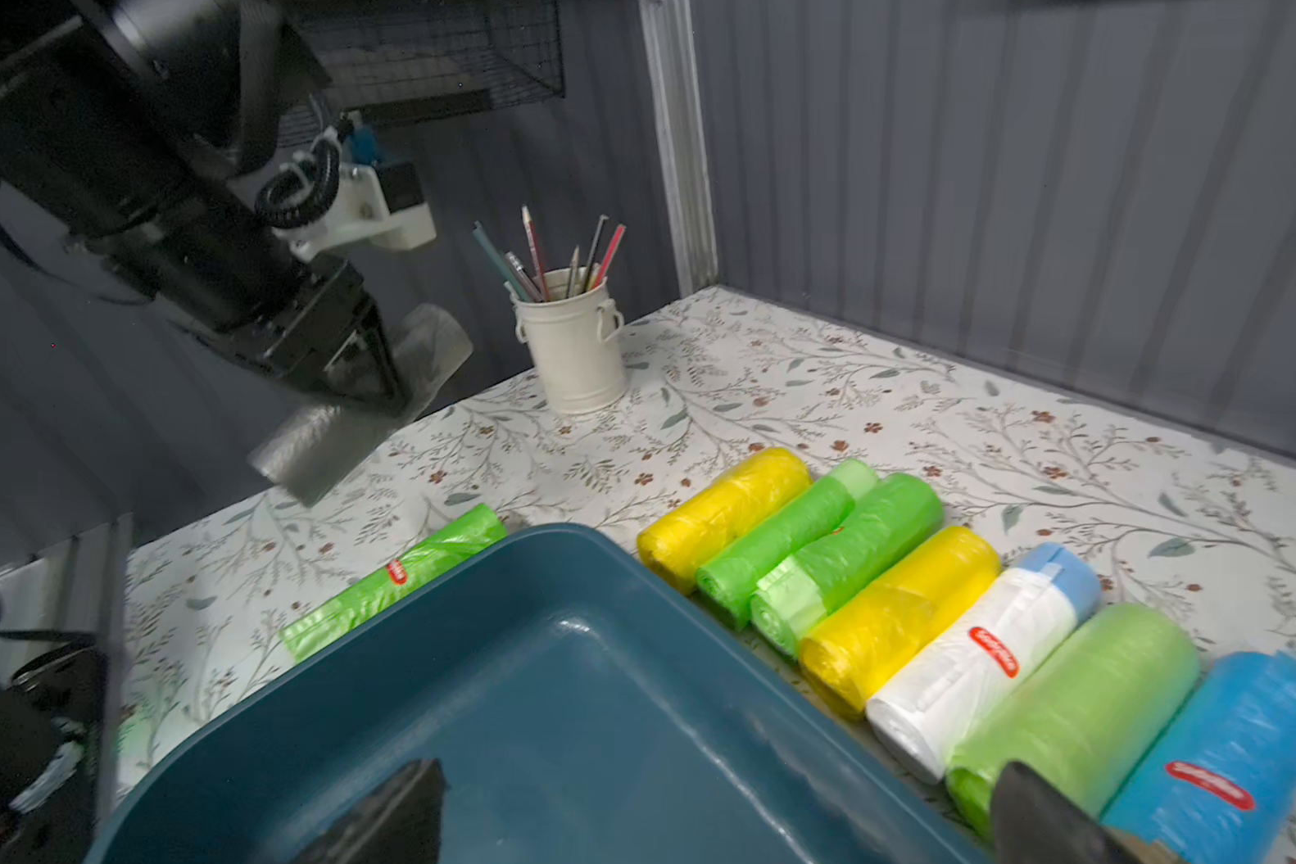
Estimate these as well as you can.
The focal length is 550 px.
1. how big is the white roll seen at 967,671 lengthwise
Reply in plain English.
0.124 meters end to end.
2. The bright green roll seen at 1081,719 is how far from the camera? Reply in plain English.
The bright green roll seen at 1081,719 sits about 0.243 meters away.
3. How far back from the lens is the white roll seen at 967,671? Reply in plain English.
The depth is 0.271 meters.
